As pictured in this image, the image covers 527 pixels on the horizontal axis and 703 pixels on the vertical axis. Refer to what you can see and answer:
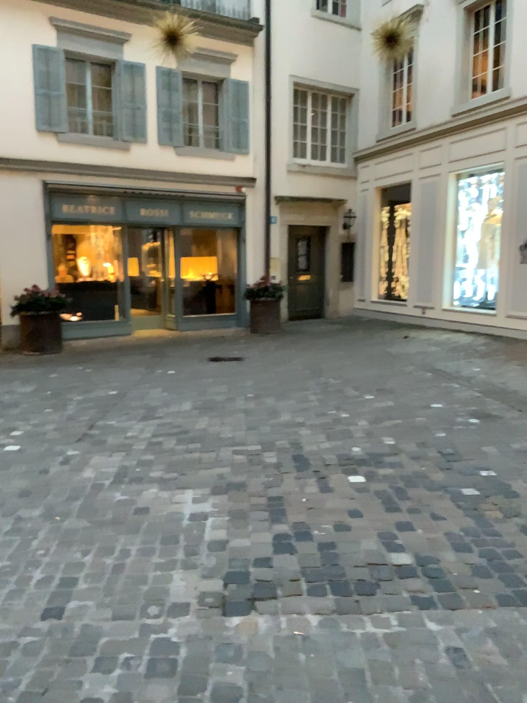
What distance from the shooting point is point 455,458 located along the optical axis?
384cm

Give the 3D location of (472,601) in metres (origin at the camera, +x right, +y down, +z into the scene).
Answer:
(0.83, 1.02, 2.33)

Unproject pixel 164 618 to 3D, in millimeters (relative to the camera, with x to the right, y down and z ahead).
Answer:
(-370, 1037, 2221)

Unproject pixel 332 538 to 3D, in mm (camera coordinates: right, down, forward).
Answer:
(338, 941, 2840)

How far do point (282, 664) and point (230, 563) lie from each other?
2.25 feet

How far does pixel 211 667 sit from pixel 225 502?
1.30 m

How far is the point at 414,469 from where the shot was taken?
3682mm

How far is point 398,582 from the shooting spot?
96.8 inches

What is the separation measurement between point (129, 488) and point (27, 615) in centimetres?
119

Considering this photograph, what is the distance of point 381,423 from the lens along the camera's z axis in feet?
15.2

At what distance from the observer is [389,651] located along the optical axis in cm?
203

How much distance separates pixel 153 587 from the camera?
2.42 metres

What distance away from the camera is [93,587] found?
242 cm

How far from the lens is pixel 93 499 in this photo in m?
3.27

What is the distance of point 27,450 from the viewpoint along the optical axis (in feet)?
13.5

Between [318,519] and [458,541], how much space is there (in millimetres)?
691
